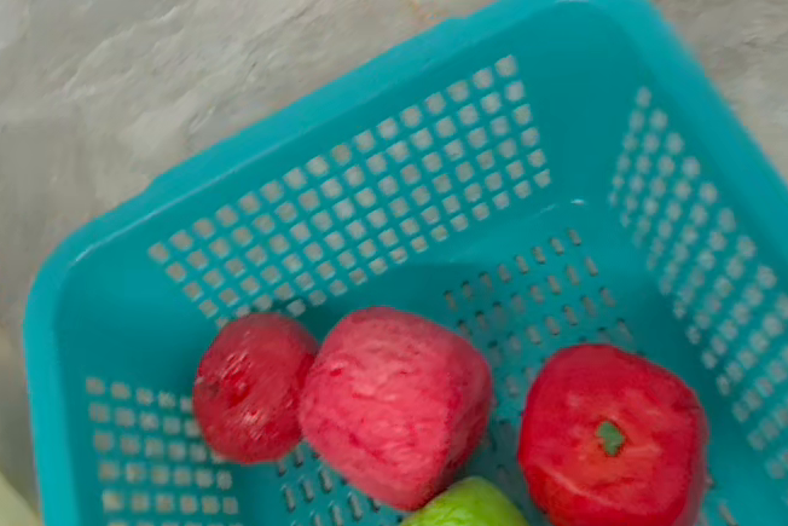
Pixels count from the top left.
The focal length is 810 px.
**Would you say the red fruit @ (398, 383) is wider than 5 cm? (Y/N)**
Y

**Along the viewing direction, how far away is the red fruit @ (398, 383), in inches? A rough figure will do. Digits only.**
12

